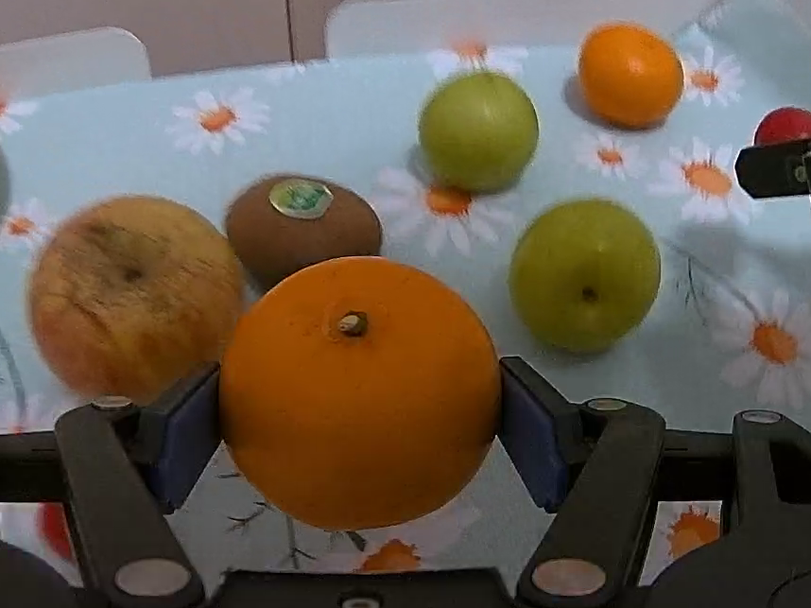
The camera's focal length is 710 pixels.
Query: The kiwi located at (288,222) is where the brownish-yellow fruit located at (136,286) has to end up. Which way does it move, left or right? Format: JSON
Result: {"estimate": "right"}
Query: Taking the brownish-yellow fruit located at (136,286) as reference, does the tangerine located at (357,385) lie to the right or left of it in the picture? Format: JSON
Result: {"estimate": "right"}
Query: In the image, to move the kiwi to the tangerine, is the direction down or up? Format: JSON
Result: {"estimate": "down"}
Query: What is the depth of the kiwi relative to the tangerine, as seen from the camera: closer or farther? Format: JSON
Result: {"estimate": "farther"}
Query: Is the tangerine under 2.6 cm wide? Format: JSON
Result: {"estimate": false}
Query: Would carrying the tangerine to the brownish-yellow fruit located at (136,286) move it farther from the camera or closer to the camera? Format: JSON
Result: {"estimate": "farther"}
